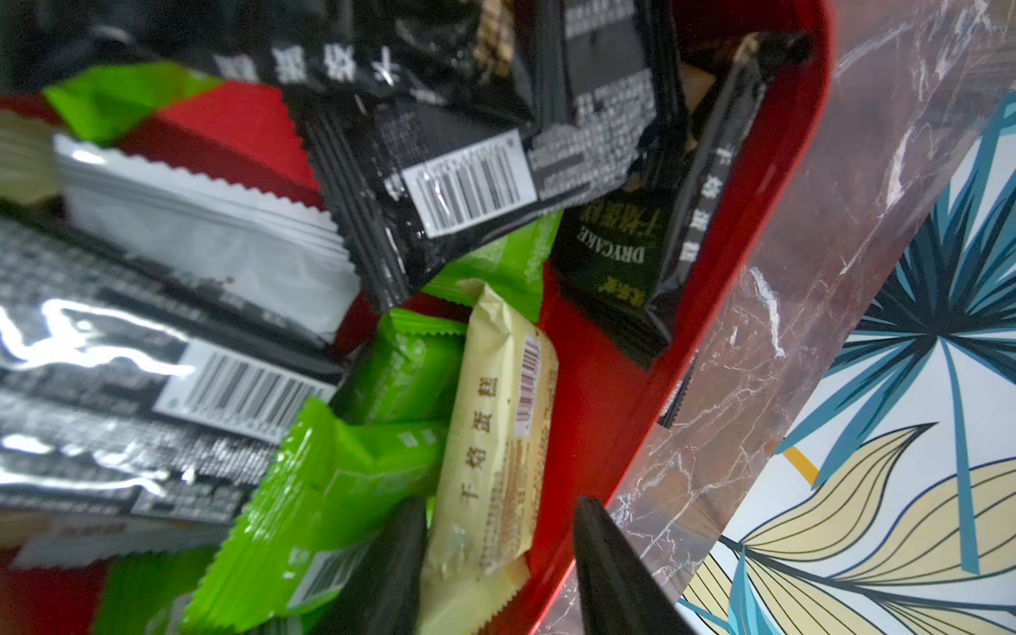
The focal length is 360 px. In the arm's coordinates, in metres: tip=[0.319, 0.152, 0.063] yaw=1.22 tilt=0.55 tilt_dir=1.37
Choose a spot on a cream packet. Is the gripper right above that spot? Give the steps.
Cream packet: at (496, 440)
Spot straight below the gripper: (501, 516)
Error right in the image ≈ 0.000 m
Error up in the image ≈ 0.022 m
Image right, in the arm's axes = (cos(yaw), sin(yaw)) = (cos(1.22), sin(1.22)) = (0.344, 0.939)
Image up, in the arm's axes = (-sin(yaw), cos(yaw)) = (-0.939, 0.344)
Move = error right × image right + error up × image up = 0.000 × (0.344, 0.939) + 0.022 × (-0.939, 0.344) = (-0.021, 0.008) m
Target = tip + move = (0.319, 0.152) + (-0.021, 0.008) = (0.298, 0.160) m
Length of the move = √((-0.021)² + 0.008²) = 0.022 m
Lined up (within 0.02 m)? 0.022 ≥ 0.02, so no
